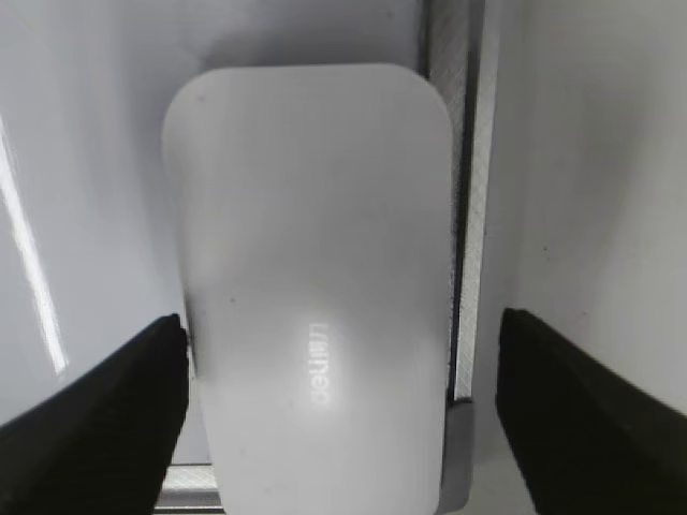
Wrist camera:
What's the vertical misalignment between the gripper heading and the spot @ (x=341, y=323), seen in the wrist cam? 0.5cm up in the wrist view.
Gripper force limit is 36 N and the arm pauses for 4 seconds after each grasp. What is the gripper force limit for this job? The gripper force limit is 36 N.
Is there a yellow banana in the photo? No, there isn't.
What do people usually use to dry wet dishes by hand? A dish towel.
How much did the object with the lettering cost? The photo can't tell us what it cost.
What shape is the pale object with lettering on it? It is a long rectangle with rounded corners.
